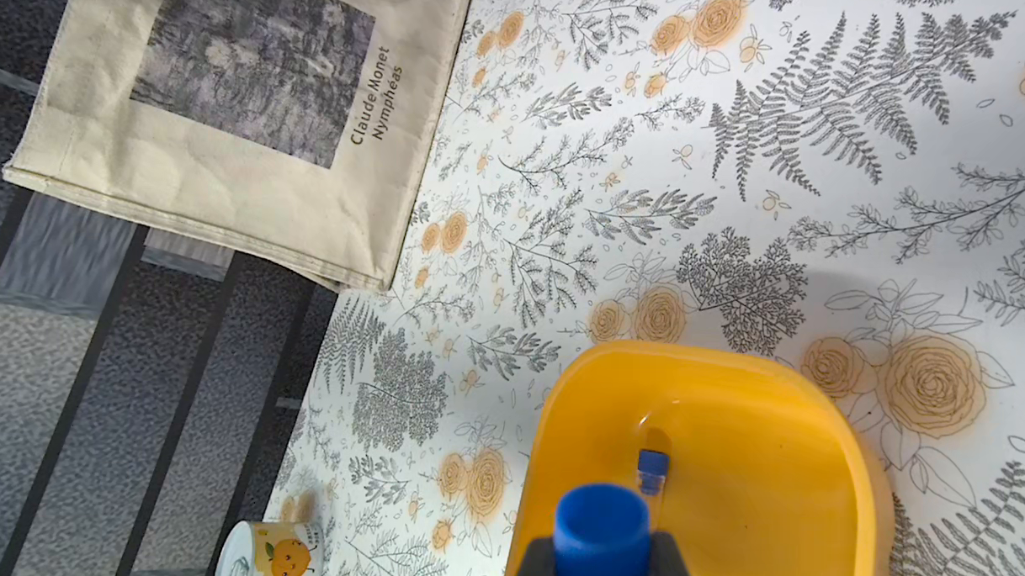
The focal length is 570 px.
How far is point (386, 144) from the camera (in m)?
0.59
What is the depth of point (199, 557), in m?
0.64
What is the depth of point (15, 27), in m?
0.52
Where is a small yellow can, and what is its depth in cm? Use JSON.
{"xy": [268, 572], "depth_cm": 47.3}
